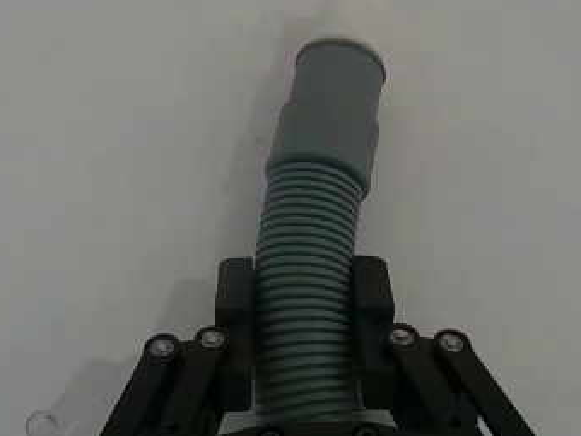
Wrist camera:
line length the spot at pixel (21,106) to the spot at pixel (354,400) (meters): 0.113
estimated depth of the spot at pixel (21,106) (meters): 0.176
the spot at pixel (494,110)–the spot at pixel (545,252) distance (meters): 0.042
